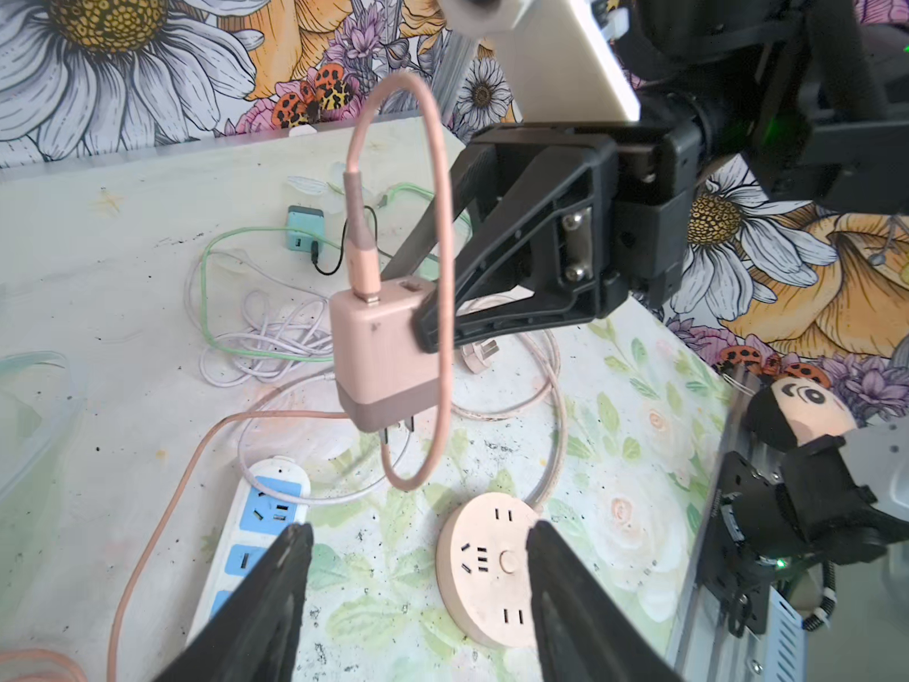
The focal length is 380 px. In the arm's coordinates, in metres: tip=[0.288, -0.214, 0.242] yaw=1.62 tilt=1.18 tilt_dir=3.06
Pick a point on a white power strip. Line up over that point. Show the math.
White power strip: at (260, 517)
Where the gripper would land: (313, 626)
Error right in the image ≈ -0.048 m
Error up in the image ≈ 0.054 m
Image right, in the arm's axes = (cos(yaw), sin(yaw)) = (cos(1.62), sin(1.62)) = (-0.049, 0.999)
Image up, in the arm's axes = (-sin(yaw), cos(yaw)) = (-0.999, -0.049)
Move = error right · image right + error up · image up = -0.048 · (-0.049, 0.999) + 0.054 · (-0.999, -0.049) = (-0.052, -0.051) m
Goal = tip + move = (0.288, -0.214) + (-0.052, -0.051) = (0.236, -0.265) m
Length of the move = √((-0.052)² + (-0.051)²) = 0.073 m
Lined up before the move (within 0.02 m)? 0.073 ≥ 0.02, so no
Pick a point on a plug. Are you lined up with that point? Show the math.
Plug: at (385, 373)
Where the gripper would land: (313, 626)
Error right in the image ≈ -0.008 m (measured parallel to the ground, though from here the point appears right of the landing spot)
Error up in the image ≈ 0.053 m
Image right, in the arm's axes = (cos(yaw), sin(yaw)) = (cos(1.62), sin(1.62)) = (-0.049, 0.999)
Image up, in the arm's axes = (-sin(yaw), cos(yaw)) = (-0.999, -0.049)
Move = error right · image right + error up · image up = -0.008 · (-0.049, 0.999) + 0.053 · (-0.999, -0.049) = (-0.053, -0.011) m
Goal = tip + move = (0.288, -0.214) + (-0.053, -0.011) = (0.235, -0.225) m
Length of the move = √((-0.053)² + (-0.011)²) = 0.054 m
Lined up (within 0.02 m)? 0.054 ≥ 0.02, so no
